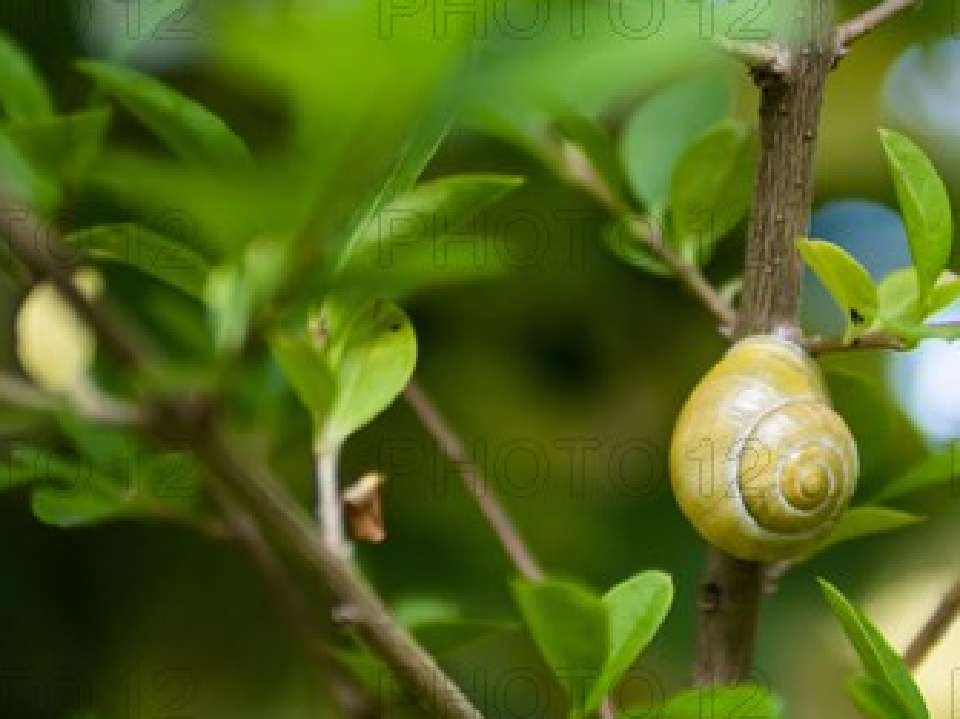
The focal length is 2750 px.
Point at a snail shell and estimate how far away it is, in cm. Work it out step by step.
Location: (763, 454)
Endpoints: (757, 336), (769, 562)
Apparent span = √((769 − 757)² + (562 − 336)²) = 226 px
True span ≈ 2.2 cm
Distance = focal length × true span / apparent span = 2750 × 2.2 / 226 = 26.8 cm
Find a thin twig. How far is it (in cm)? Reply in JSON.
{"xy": [944, 620], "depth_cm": 31.0}
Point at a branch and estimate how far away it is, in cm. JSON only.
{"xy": [316, 557], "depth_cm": 22.9}
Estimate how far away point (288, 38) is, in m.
0.184
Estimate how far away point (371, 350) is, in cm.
27.0
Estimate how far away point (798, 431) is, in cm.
26.6
